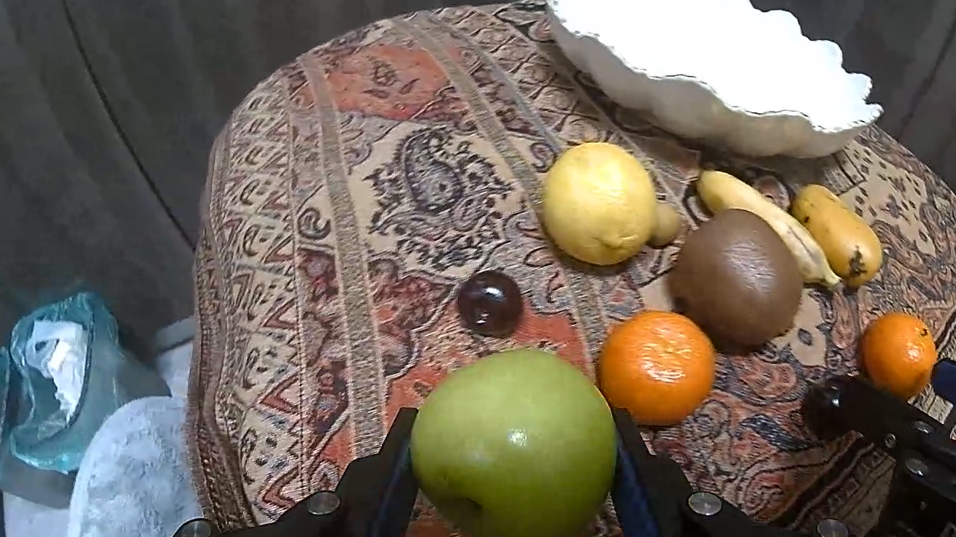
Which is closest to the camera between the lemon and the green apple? the green apple
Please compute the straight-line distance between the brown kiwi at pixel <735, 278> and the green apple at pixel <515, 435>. approximately 12.9 cm
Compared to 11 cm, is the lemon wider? no
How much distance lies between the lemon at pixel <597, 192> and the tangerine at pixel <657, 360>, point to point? approximately 7.5 cm
